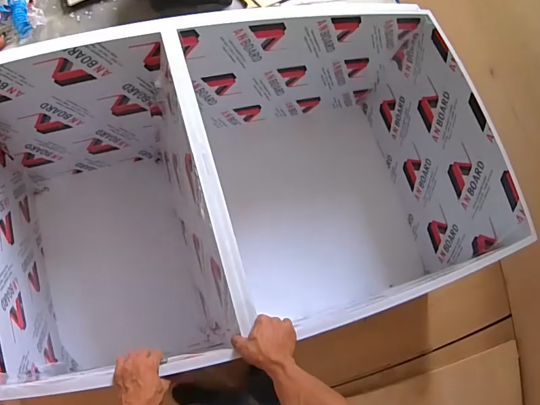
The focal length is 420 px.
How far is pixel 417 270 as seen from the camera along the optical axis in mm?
1411

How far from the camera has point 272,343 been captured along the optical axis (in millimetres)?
666

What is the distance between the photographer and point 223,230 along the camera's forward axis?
76.7 centimetres

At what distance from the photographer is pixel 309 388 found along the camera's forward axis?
0.519 m

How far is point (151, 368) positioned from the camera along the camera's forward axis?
2.089ft

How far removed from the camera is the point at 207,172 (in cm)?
79.5

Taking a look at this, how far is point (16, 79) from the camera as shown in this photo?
0.838 metres

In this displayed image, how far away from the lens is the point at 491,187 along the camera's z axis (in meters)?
1.061

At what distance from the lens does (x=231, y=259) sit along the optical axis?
2.464ft
